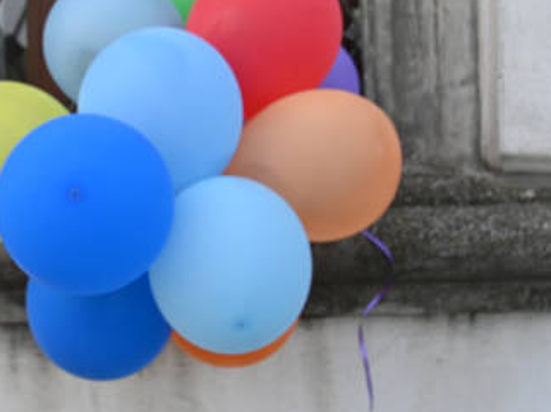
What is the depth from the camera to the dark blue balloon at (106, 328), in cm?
131.2
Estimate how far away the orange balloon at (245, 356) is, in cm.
138.5
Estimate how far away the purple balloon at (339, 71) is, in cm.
154.7
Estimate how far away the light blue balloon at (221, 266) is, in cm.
113.2
